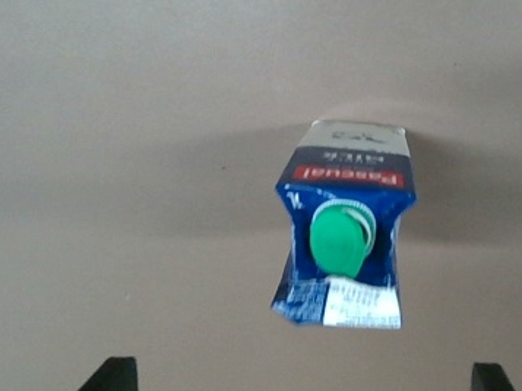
Compute the depth of the green cap in camera coordinates. Answer in mm.
262 millimeters
gripper aperture needed for the green cap? Answer in mm.
29 millimeters
